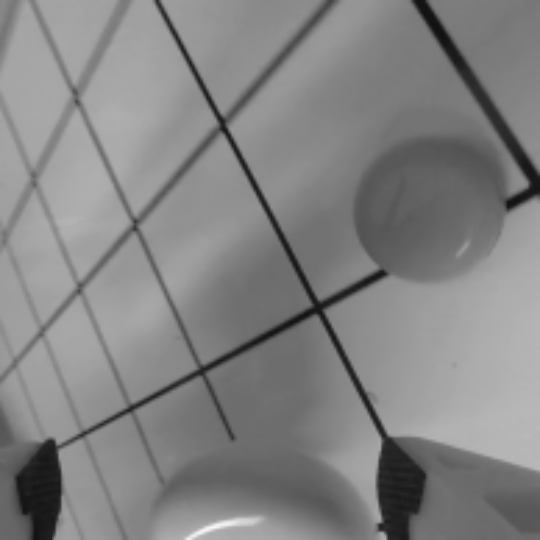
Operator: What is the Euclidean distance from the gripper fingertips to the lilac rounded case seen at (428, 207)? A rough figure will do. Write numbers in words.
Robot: Eleven centimetres
